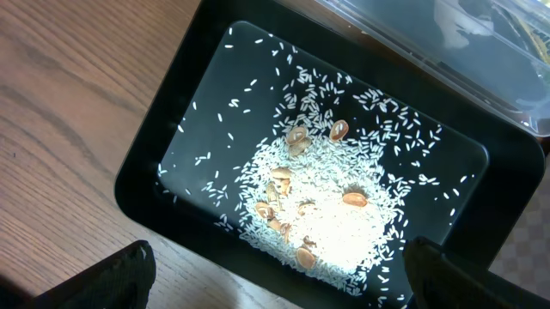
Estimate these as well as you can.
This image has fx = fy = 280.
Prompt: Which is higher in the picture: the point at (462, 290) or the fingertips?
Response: The fingertips

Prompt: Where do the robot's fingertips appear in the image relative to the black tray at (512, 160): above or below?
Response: Below

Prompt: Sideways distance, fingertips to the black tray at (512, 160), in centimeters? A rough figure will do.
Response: Right by 18 centimeters

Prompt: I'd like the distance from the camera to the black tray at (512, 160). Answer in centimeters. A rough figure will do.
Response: 21 centimeters

